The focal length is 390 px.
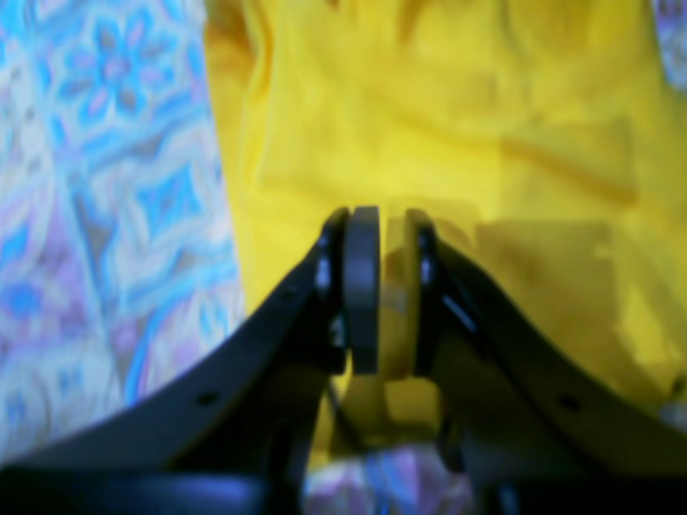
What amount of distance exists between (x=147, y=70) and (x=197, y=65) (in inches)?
1.09

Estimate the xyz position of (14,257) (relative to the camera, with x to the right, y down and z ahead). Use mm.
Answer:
(-155, 0, 201)

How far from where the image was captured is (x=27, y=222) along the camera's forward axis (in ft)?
0.676

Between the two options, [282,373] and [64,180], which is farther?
[64,180]

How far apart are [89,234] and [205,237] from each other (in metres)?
0.057

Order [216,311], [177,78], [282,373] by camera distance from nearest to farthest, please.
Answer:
[282,373] < [216,311] < [177,78]

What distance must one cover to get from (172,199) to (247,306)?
7.0cm

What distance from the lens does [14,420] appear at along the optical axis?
0.585 feet

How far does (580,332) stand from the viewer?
13.6cm

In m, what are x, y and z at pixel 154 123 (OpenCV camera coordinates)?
(-0.096, -0.069, 0.213)

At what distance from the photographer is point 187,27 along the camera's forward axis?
0.226m

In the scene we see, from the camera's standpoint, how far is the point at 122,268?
0.190 metres

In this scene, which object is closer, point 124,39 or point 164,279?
point 164,279

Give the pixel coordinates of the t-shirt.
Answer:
[470,144]

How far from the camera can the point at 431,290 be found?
3.53 inches

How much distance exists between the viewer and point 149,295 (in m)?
0.185

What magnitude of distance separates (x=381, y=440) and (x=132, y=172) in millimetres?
173

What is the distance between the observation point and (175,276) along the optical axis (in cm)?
18.5
